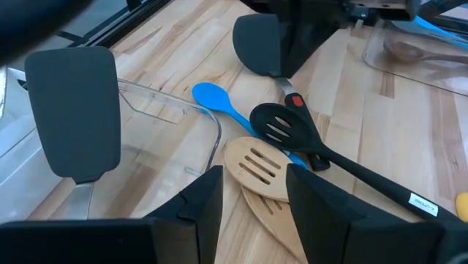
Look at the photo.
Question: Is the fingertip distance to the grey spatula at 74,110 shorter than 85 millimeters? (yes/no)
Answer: no

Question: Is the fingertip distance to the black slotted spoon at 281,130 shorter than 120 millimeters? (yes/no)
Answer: no

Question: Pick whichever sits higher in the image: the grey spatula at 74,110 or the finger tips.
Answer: the grey spatula at 74,110

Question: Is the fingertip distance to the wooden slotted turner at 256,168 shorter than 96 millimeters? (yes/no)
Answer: no

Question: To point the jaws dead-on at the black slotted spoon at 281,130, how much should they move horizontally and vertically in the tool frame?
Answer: 47 millimeters right, 41 millimeters down

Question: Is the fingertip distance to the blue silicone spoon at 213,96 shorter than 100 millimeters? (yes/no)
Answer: no

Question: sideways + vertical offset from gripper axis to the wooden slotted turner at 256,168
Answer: 13 millimeters right, 75 millimeters down

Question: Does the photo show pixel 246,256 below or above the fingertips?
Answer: below

